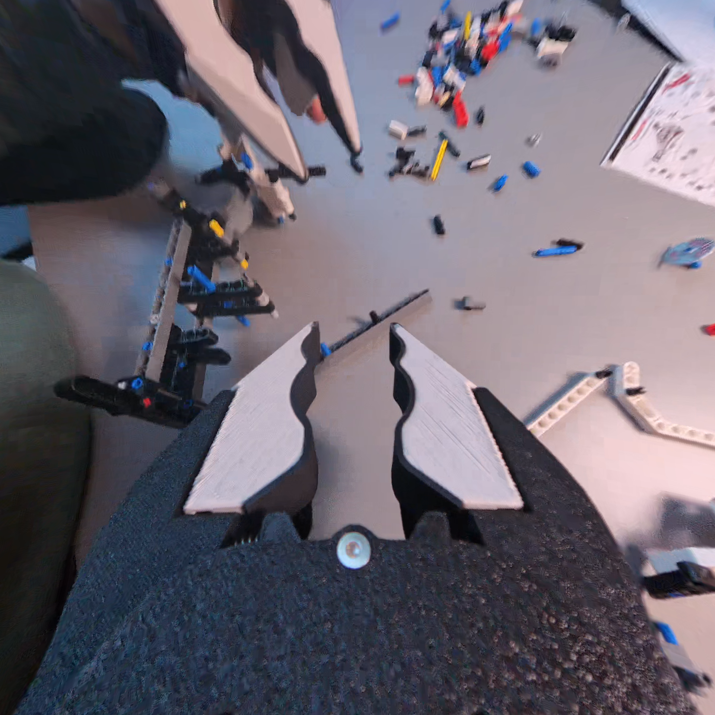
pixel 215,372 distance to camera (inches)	8.3
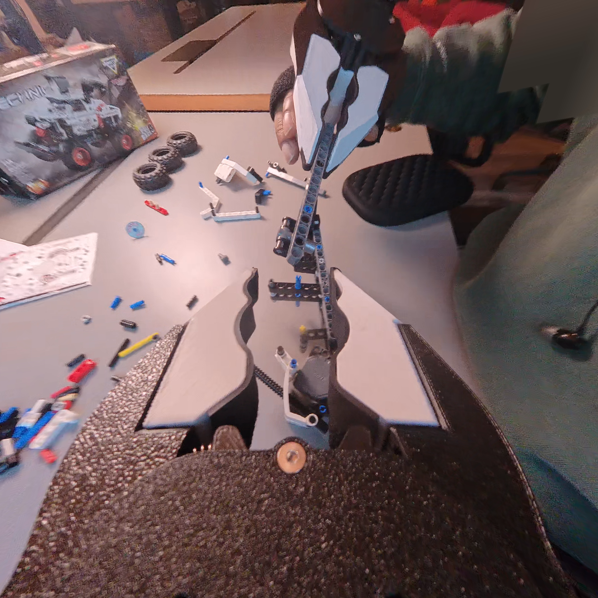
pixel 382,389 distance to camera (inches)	2.8
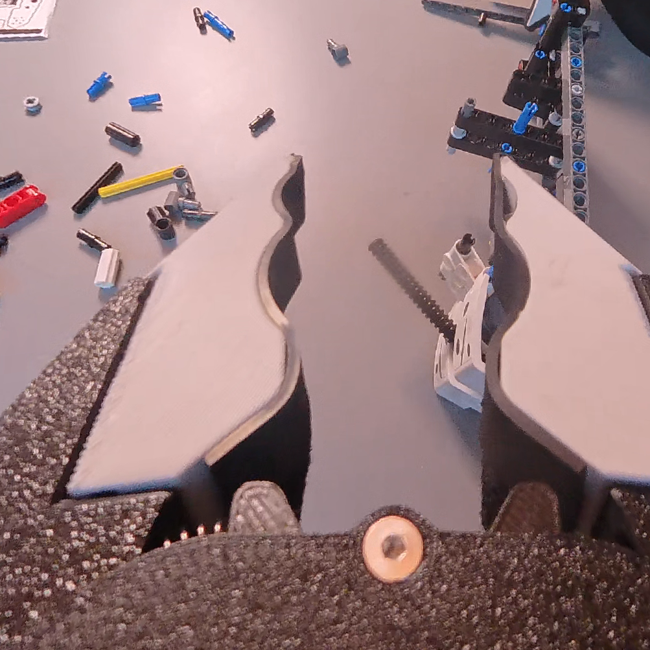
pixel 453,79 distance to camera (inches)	11.4
